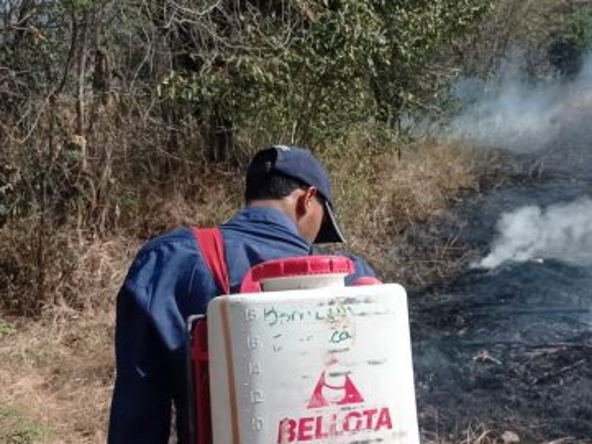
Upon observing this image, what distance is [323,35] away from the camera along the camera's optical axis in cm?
816

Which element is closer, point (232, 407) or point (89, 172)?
point (232, 407)

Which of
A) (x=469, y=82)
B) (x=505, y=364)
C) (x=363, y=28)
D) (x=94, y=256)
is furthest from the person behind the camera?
(x=469, y=82)

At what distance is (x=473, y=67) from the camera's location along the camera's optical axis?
14017mm

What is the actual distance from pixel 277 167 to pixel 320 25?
252 inches

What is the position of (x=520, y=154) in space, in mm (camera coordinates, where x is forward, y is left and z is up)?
(13128, -3447, 1030)

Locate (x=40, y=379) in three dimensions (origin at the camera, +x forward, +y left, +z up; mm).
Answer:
(5085, 1527, -940)

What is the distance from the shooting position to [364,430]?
1455mm

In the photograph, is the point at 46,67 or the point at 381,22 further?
the point at 381,22

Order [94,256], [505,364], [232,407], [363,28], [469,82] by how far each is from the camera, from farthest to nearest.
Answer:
[469,82]
[363,28]
[94,256]
[505,364]
[232,407]

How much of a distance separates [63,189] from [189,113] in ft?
5.27

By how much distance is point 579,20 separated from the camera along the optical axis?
54.4 ft

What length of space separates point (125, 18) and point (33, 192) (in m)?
1.52

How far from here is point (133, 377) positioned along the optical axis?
1.67m

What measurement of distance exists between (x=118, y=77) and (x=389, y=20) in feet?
10.8

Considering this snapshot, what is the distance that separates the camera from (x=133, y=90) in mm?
7012

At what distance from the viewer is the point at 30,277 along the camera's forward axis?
639cm

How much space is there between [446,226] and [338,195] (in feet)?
4.56

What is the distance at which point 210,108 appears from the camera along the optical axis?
7944 mm

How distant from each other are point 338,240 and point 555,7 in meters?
14.7

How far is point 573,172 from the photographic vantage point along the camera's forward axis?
12.5m

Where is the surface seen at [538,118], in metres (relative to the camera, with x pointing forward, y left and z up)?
(15.39, -4.36, 1.85)

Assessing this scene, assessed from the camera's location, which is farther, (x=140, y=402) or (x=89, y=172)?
(x=89, y=172)
